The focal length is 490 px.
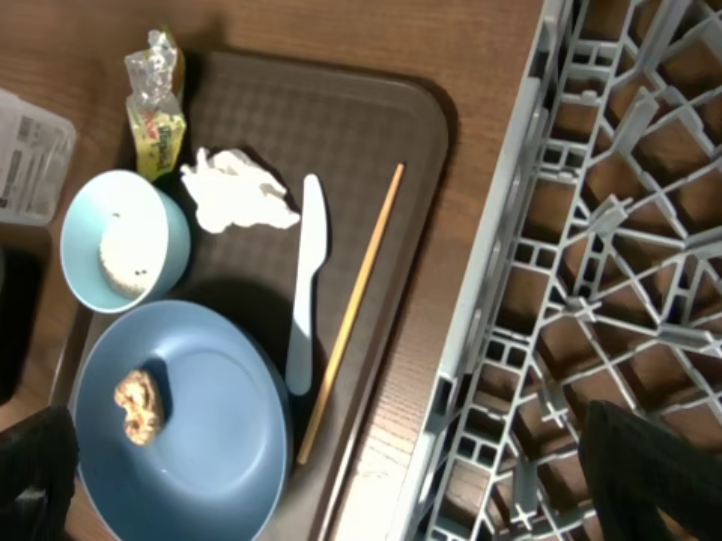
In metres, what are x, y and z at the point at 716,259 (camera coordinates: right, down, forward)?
(0.207, -0.007, 0.295)

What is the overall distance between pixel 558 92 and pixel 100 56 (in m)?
0.436

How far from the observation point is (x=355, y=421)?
355 millimetres

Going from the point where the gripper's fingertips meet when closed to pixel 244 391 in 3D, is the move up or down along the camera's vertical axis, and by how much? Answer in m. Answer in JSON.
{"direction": "down", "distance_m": 0.064}

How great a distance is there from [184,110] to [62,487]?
0.412m

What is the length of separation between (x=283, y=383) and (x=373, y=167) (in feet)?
0.598

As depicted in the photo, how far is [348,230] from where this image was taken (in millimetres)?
375

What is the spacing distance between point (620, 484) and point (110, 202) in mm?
445

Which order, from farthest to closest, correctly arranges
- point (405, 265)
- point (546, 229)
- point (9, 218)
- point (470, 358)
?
point (9, 218) > point (405, 265) > point (546, 229) > point (470, 358)

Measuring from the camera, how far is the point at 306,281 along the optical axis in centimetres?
37.9

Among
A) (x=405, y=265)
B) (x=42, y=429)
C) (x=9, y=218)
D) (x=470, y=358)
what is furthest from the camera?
(x=9, y=218)

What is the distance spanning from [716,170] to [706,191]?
13mm

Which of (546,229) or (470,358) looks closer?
(470,358)

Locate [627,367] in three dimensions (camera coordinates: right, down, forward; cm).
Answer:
(16.5, 6.0, 31.1)

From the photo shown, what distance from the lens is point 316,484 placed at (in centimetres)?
37.1

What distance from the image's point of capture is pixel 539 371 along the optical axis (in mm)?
315

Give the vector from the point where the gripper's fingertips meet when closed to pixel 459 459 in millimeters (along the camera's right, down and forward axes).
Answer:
(71, 91, 233)

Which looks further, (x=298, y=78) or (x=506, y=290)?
(x=298, y=78)

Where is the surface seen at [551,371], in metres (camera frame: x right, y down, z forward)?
(0.125, 0.067, 0.329)

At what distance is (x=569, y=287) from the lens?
320mm

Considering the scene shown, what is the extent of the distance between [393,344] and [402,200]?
0.350 ft

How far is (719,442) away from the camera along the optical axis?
293mm

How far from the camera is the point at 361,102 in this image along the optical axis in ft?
1.246

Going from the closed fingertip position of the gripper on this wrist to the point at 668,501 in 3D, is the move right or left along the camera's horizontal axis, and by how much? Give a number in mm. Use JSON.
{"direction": "right", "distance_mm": 50}

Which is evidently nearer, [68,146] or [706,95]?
[706,95]

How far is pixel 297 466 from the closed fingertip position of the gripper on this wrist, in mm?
308

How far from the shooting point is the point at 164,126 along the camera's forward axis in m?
0.427
